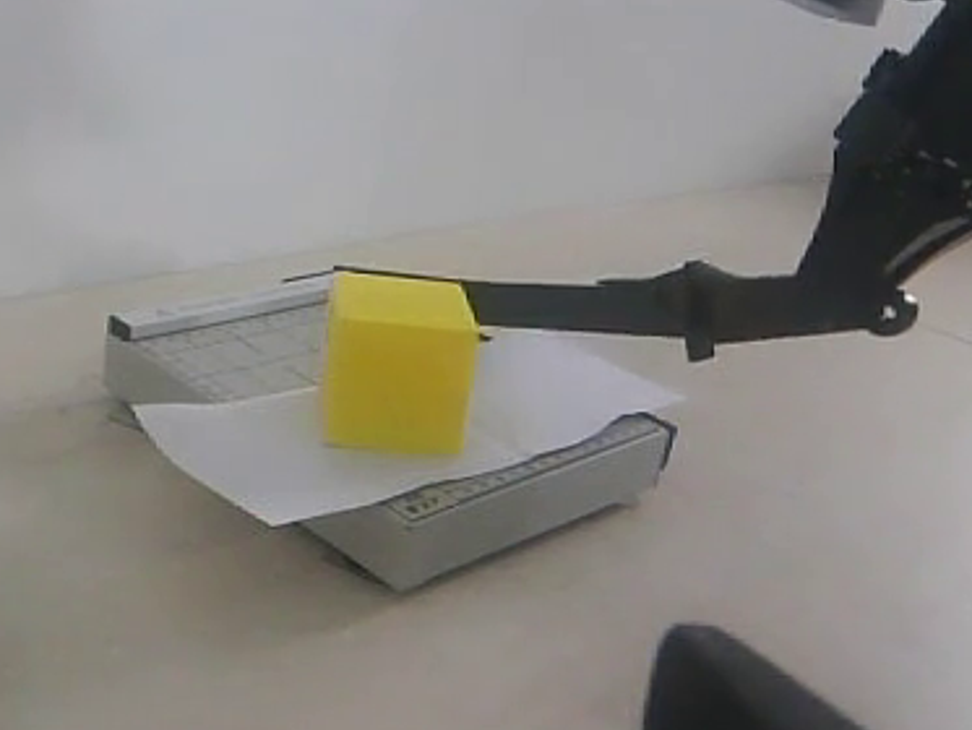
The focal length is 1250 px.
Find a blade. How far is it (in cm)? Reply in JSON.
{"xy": [569, 306], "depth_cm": 62.1}
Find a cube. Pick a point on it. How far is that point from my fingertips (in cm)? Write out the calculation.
Where the fingertips would meet: at (313, 711), depth ≈ 12.1 cm
Cube: at (400, 361), depth ≈ 53.5 cm
Forward = object depth - fingertip depth = 53.5 - 12.1 = 41.4 cm
Right of the fingertips ≈ 3.6 cm
Down from the fingertips ≈ -5.3 cm
Distance = √(forward² + right² + down²) = √(41.4² + 3.6² + (-5.3)²) = 41.9 cm
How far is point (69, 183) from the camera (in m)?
0.75
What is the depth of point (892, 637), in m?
0.53
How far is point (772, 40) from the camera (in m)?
1.13
